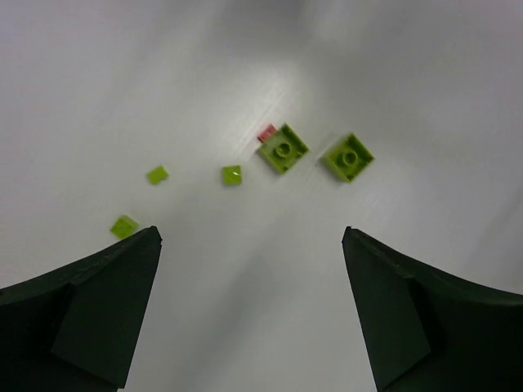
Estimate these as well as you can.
- How big is the gap between the gripper tips and the small square yellow-green lego brick at (124, 226)?
Options: 0.170 m | 0.283 m
- 0.170 m
- How far to go forward till I'm level with the tiny red plastic lego brick at (270, 131)?
Options: 0.148 m | 0.072 m
- 0.148 m
- Side offset from my fingertips to the tiny red plastic lego brick at (270, 131)?
- right: 0.013 m
